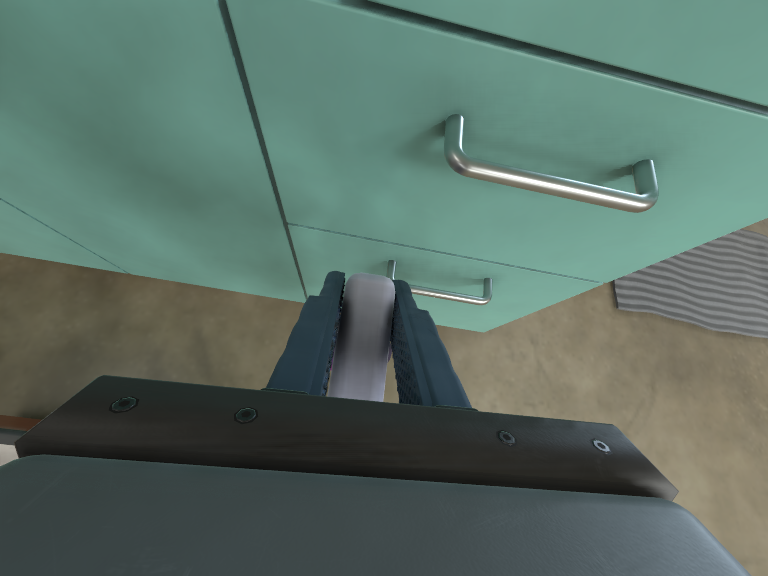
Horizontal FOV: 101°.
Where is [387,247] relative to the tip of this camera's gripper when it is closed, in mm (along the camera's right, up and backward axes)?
(16, 54, -189)

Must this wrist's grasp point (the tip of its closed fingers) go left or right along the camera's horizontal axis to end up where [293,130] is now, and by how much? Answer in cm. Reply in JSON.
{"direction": "left", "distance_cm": 5.6}

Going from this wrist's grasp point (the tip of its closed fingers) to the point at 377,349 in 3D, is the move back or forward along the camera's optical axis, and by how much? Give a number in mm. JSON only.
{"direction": "back", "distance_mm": 50}

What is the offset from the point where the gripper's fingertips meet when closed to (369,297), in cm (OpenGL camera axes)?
(0.4, -0.2, 4.3)

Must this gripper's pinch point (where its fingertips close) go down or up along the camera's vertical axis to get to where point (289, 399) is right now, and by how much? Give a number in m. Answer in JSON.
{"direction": "down", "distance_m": 0.023}

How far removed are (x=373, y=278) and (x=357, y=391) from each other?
0.058 m

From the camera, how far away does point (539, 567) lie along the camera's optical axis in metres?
0.048

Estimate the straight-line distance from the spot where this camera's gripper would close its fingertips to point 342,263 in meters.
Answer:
0.265

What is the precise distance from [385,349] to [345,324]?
2.4 centimetres

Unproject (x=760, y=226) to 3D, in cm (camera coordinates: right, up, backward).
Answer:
(138.5, 22.6, -115.6)

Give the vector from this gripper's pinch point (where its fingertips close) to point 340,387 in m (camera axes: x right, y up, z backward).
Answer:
(-0.009, -0.045, 0.058)

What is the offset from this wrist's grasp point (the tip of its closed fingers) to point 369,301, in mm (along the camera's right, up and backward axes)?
(4, -4, 44)

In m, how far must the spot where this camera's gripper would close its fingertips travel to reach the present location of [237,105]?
0.161

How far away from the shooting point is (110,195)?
36.5cm

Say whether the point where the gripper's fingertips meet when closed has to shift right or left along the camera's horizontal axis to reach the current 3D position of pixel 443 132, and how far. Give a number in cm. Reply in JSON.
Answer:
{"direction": "right", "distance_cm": 5.3}

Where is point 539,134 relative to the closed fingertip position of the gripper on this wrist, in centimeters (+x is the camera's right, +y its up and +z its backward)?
(11.6, 10.6, -0.4)

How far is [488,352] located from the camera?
0.847 m

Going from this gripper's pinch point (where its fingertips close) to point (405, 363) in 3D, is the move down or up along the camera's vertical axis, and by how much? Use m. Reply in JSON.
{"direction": "down", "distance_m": 0.027}

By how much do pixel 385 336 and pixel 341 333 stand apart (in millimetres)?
23

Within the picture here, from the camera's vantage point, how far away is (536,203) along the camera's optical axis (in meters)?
0.279
